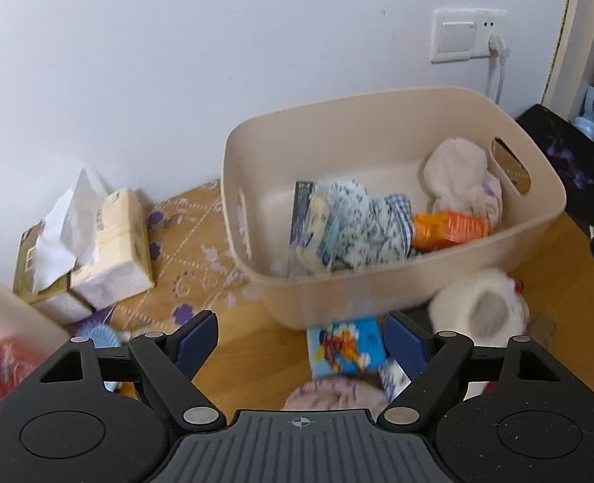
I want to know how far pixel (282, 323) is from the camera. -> I'd say 31 cm.
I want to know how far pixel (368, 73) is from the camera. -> I'd say 42 cm.
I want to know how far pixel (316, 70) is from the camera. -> I'd say 39 cm.
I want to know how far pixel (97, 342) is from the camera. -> I'd say 30 cm.
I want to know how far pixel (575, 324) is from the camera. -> I'd say 27 cm.
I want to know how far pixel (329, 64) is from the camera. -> I'd say 39 cm.
